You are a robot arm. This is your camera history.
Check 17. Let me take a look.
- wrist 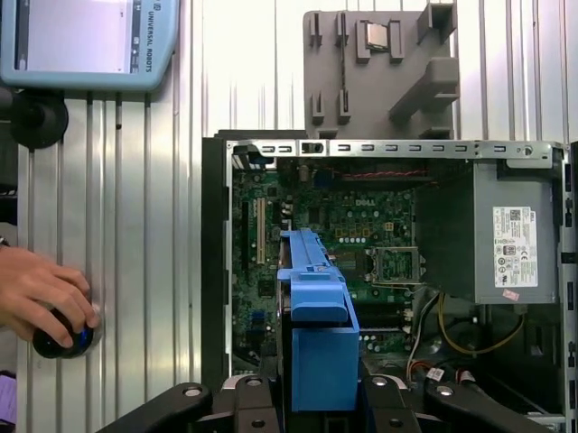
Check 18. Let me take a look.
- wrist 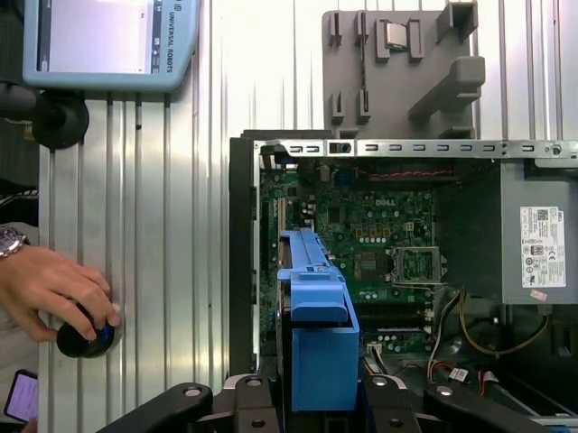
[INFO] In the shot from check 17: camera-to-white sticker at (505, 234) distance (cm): 34.3
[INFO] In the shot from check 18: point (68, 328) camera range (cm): 43.8
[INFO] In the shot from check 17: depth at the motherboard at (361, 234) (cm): 48.0
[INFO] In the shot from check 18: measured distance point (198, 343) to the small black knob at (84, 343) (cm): 14.0
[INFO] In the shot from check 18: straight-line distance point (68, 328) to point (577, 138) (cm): 73.5
